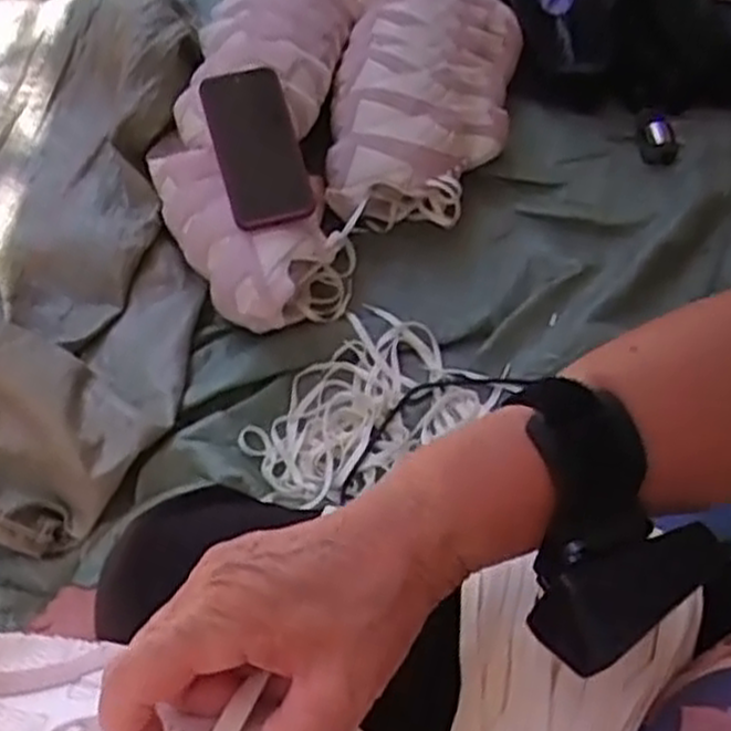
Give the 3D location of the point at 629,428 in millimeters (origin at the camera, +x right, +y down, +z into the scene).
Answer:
(92, 22, 308)

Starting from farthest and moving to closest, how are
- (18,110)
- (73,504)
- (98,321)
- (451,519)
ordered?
(18,110) > (98,321) > (73,504) > (451,519)

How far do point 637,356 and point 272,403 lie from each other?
580mm

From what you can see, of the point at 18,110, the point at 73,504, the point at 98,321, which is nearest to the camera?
the point at 73,504

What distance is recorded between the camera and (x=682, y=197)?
3.394 feet

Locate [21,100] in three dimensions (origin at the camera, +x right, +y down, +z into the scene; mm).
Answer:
(-390, -301, 991)

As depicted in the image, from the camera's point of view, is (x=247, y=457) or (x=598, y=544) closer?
(x=598, y=544)

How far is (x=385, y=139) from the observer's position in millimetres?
943

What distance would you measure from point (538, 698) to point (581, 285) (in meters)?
0.676

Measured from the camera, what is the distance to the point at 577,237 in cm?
101.7

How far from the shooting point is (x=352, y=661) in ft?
0.904

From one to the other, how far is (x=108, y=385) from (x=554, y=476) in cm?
61.8

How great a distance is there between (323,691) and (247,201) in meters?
0.642

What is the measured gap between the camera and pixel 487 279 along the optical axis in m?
0.976

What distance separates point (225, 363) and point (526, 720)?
0.593 meters

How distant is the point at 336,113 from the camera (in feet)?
3.387

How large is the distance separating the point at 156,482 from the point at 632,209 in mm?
618

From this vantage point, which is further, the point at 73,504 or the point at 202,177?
the point at 202,177

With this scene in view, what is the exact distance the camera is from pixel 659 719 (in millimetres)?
338

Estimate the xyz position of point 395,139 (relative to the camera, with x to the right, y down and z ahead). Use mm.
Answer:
(32, -241, 941)

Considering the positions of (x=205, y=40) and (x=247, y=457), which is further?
(x=205, y=40)

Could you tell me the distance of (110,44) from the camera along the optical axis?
3.210ft

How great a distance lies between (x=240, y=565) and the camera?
286mm
